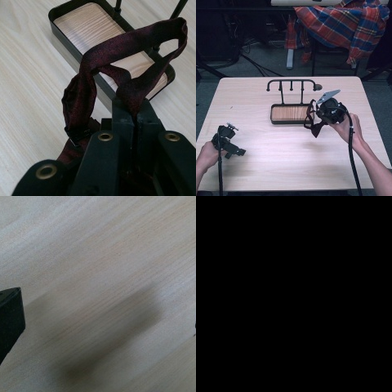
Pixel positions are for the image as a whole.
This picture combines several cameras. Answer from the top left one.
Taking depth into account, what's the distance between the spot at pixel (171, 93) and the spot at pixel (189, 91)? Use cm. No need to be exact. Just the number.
3
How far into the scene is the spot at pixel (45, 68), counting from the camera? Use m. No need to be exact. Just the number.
0.27
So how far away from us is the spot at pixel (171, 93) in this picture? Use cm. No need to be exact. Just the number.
28
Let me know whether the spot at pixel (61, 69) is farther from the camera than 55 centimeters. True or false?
false
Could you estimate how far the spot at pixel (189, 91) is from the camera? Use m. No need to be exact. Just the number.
0.28
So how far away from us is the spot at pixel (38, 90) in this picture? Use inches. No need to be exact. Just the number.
10
